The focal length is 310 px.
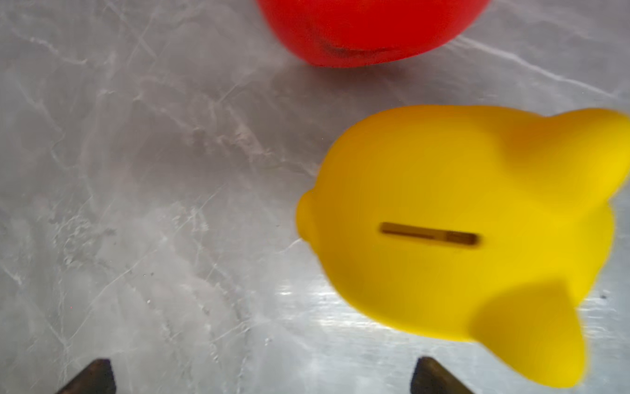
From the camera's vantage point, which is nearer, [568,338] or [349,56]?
[568,338]

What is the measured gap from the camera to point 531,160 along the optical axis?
0.108m

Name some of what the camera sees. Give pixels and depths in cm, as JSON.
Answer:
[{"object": "yellow piggy bank", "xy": [456, 232], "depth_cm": 11.8}]

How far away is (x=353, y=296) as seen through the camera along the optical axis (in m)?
0.135

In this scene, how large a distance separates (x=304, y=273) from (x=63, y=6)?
278 millimetres

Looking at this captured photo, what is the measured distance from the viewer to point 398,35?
13.9 centimetres

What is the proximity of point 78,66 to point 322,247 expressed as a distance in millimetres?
249

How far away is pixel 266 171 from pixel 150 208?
101 mm

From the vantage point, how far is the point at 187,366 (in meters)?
0.245

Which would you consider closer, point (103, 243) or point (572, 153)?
point (572, 153)

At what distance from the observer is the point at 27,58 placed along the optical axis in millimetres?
235

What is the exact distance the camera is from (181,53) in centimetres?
21.9

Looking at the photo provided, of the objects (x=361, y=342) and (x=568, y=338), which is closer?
(x=568, y=338)

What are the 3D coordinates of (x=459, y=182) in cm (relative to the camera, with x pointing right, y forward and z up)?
(4.7, 11.4, 0.4)

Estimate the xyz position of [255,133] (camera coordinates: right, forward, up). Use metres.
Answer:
(-0.044, 0.219, 0.042)

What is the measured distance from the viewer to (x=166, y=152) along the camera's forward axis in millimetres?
228

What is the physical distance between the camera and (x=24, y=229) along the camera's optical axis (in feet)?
0.830

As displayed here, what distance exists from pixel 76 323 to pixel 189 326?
4.64 inches
